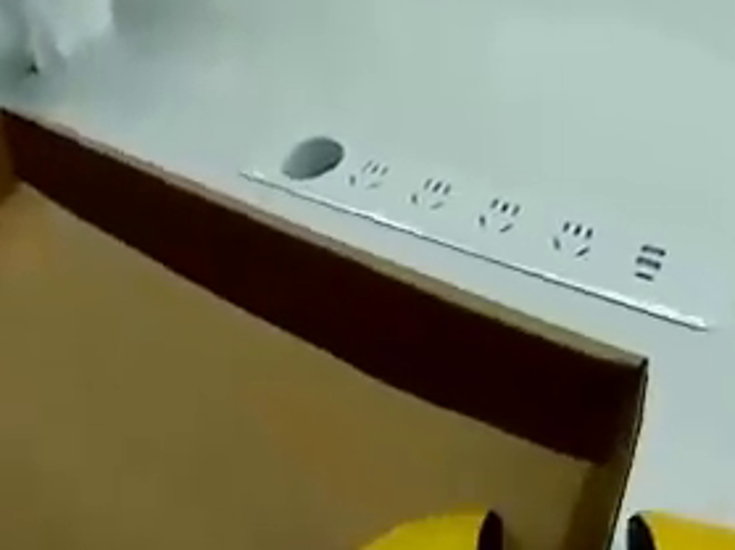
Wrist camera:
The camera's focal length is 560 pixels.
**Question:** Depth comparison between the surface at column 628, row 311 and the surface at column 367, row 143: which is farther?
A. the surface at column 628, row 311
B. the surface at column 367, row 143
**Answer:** B. the surface at column 367, row 143

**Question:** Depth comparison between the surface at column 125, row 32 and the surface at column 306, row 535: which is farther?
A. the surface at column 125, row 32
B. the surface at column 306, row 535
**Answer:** A. the surface at column 125, row 32

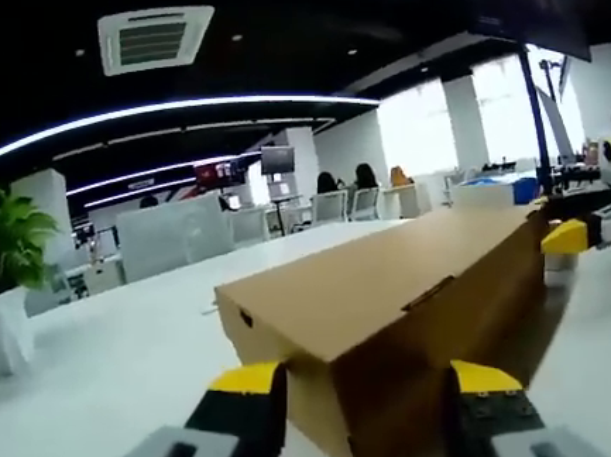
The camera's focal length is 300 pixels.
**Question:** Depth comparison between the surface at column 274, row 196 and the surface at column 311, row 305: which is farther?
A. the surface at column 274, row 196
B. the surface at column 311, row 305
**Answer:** A. the surface at column 274, row 196

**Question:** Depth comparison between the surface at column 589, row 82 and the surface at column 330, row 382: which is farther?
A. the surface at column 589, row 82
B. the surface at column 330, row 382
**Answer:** A. the surface at column 589, row 82

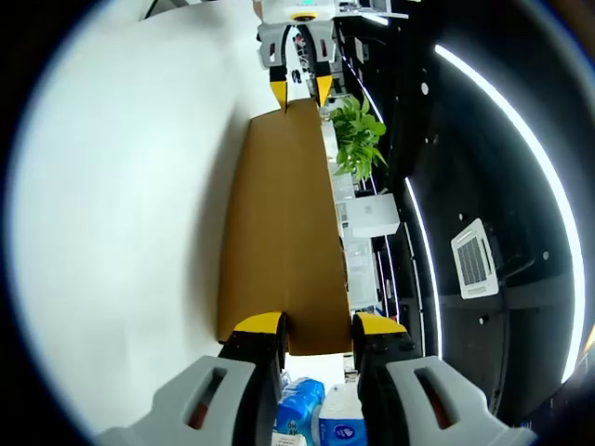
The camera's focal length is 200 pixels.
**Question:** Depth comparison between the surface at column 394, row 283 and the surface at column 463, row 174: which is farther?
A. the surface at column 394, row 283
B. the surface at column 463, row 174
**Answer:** A. the surface at column 394, row 283

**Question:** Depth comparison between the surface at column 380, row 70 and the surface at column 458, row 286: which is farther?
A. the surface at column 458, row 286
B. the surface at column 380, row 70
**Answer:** B. the surface at column 380, row 70

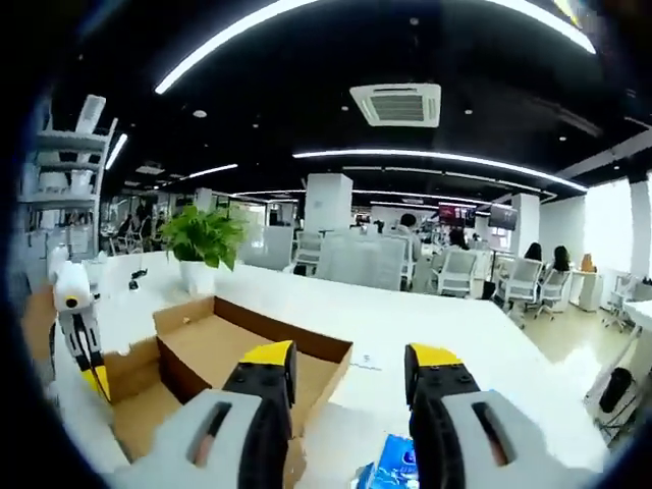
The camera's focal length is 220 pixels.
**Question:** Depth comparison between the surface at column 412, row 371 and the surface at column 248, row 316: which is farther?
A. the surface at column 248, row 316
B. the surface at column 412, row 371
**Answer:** A. the surface at column 248, row 316

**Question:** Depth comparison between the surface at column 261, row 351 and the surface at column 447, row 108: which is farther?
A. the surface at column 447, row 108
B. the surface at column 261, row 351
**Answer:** A. the surface at column 447, row 108

